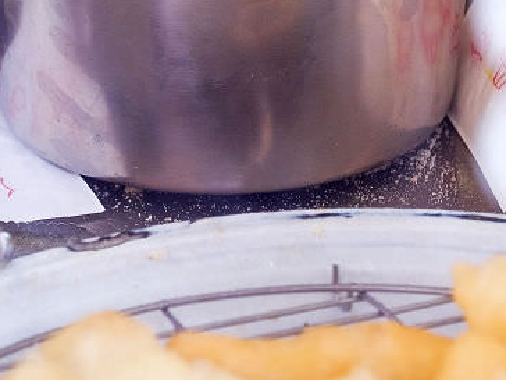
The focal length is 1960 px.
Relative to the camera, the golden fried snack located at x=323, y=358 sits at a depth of 0.701 m.
